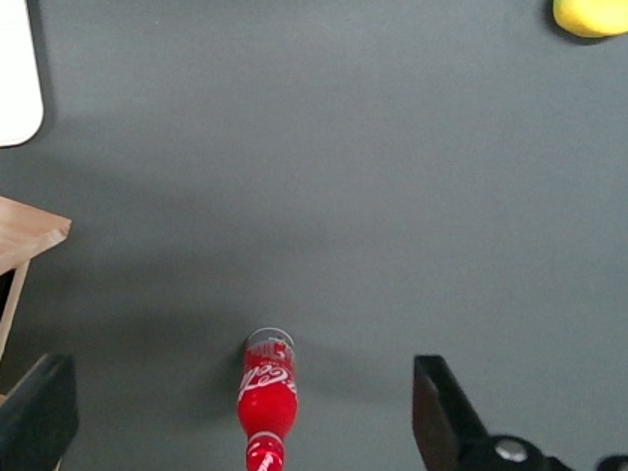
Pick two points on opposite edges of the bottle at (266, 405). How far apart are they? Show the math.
Physical size ~ 5.0 cm
Opposite edges: (237, 405), (297, 405)
Apparent size = 297 - 237 = 60 px
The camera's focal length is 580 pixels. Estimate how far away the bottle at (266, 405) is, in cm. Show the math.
Distance = focal length * physical size / apparent size = 580 * 5.0 / 60 = 48.3 cm
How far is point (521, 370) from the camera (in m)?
0.607
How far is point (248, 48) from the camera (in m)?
0.560
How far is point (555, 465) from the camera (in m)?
0.101
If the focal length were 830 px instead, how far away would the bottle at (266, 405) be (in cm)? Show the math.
Distance = focal length * physical size / apparent size = 830 * 5.0 / 60 = 69.2 cm
